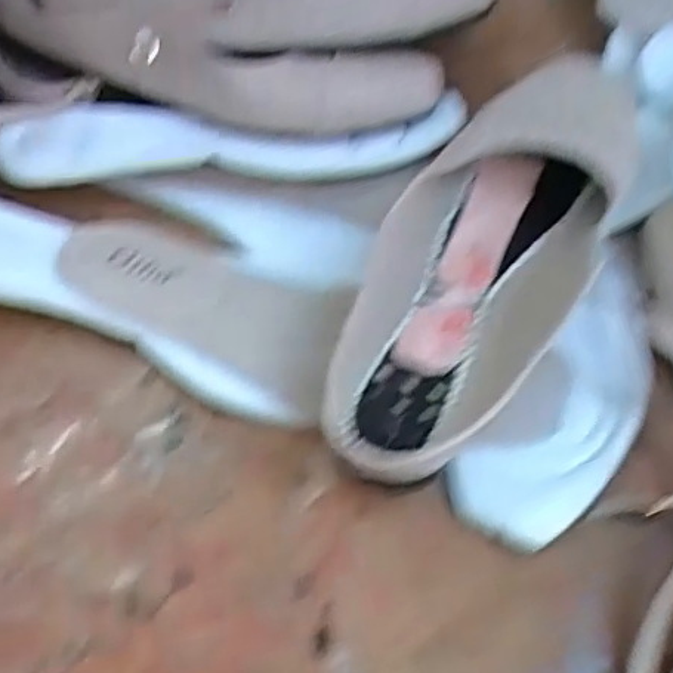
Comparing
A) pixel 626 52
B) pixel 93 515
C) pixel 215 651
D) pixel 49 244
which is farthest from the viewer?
pixel 626 52

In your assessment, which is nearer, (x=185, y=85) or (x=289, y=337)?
(x=289, y=337)

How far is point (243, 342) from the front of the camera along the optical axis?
385 millimetres

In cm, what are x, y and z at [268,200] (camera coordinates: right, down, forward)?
(-3.5, -7.1, 42.8)

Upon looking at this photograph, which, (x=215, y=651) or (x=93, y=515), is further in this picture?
(x=93, y=515)

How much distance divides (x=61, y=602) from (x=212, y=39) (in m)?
0.281

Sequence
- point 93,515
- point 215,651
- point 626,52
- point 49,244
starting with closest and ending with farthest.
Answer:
1. point 215,651
2. point 93,515
3. point 49,244
4. point 626,52

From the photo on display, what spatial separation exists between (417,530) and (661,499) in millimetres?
102

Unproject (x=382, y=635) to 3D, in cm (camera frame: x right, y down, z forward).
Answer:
(1.8, 11.7, 32.8)

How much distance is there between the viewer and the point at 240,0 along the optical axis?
0.411m

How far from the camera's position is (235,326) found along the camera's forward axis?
0.389 meters

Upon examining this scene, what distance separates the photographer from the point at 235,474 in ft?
1.206

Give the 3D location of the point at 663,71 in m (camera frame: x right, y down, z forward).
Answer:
(0.182, -0.148, 0.462)

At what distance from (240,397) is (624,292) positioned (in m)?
0.184

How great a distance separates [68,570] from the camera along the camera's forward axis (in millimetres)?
351

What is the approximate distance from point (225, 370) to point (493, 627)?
15.8cm

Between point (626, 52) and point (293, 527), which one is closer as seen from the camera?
point (293, 527)

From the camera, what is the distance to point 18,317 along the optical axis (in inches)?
15.66

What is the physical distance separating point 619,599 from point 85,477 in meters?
0.234

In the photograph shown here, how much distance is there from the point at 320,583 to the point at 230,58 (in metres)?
0.271

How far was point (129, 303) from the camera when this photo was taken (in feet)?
1.307

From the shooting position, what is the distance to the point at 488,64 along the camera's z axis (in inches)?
19.38

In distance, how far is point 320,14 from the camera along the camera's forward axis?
1.418 ft
